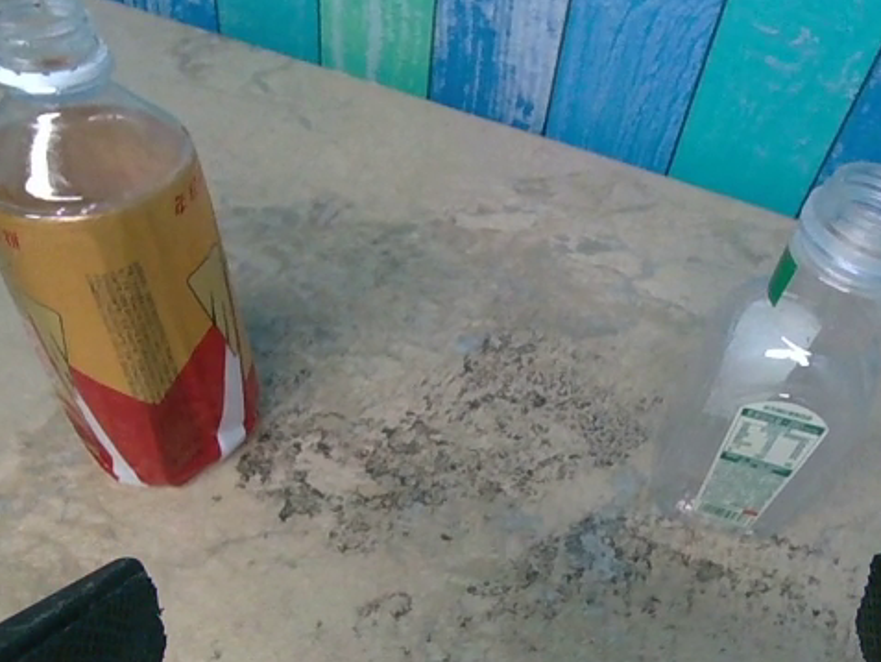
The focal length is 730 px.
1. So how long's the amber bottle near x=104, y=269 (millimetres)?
177 millimetres.
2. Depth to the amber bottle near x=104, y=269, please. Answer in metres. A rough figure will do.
0.22 metres.
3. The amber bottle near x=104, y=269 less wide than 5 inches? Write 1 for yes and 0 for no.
1
